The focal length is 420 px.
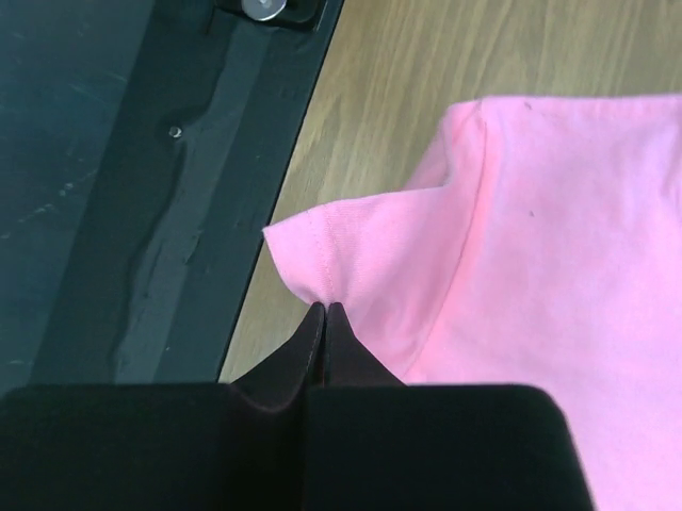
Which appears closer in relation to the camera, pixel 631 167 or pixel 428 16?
pixel 631 167

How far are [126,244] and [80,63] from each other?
12.9 centimetres

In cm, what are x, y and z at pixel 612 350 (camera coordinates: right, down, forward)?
(13.8, 4.7, 21.4)

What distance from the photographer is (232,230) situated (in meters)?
0.254

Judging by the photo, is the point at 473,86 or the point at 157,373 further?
the point at 157,373

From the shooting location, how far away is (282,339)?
0.245 meters

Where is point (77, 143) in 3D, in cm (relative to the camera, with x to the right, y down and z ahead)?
(-17.6, -7.6, 27.6)

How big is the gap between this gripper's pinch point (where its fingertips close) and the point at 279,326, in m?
0.103

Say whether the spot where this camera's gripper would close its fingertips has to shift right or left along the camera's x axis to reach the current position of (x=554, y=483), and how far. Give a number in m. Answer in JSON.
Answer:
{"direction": "right", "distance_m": 0.020}

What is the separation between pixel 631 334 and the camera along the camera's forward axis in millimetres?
213

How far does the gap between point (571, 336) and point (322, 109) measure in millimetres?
187

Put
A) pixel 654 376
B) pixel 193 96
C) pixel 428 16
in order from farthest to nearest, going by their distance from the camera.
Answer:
pixel 193 96 → pixel 428 16 → pixel 654 376

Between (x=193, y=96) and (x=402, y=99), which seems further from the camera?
(x=193, y=96)

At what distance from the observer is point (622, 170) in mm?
218

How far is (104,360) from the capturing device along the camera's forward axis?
26.2 cm

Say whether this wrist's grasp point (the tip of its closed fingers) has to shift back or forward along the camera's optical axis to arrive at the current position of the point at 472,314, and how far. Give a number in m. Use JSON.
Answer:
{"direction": "forward", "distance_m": 0.076}

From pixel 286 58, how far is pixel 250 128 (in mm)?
48

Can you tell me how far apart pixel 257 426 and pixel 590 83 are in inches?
10.15

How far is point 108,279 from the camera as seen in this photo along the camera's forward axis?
0.266 m

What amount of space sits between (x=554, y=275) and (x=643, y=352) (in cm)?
5.7

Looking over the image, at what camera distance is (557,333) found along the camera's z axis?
21.9 centimetres

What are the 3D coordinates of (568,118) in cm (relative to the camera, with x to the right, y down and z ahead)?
(12.1, -7.5, 22.4)

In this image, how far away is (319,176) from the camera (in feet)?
0.812

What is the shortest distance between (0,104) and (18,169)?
0.161 feet

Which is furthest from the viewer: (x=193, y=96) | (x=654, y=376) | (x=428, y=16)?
(x=193, y=96)

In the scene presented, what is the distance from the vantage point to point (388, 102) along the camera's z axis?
0.243 m

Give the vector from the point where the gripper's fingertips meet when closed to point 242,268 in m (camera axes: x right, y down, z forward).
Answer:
(-0.055, -0.013, 0.103)
